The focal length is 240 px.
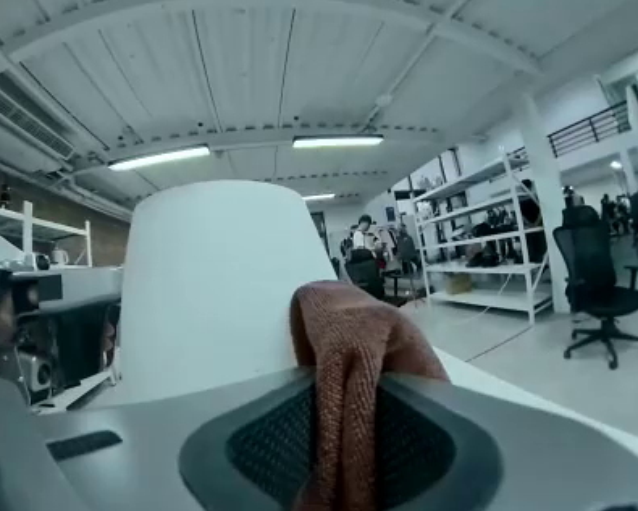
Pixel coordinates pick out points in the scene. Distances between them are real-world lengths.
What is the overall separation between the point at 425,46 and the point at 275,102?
5.498 feet

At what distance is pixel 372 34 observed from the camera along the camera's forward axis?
161.9 centimetres

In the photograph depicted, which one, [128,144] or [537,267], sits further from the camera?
[128,144]

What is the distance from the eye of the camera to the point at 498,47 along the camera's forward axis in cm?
145.6

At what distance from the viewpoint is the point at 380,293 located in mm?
3107

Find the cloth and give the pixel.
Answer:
[339,392]

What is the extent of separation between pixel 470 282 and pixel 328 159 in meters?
3.26

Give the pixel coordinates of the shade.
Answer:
(214,278)

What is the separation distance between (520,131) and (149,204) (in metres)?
3.49

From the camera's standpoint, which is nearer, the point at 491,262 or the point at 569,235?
the point at 569,235

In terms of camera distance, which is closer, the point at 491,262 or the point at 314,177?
the point at 491,262

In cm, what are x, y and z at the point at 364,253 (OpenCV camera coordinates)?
(60.7, -3.2, 322.2)

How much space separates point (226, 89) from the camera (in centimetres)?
213.2

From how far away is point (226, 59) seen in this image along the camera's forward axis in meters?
1.73

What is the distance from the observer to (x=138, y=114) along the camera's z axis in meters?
2.12

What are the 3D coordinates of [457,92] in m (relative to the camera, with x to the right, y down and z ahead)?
(1.725, -2.081, 2.433)

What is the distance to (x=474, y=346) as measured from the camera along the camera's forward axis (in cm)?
200.6

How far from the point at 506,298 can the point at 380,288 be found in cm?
167.6

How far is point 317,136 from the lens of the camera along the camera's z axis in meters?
2.74
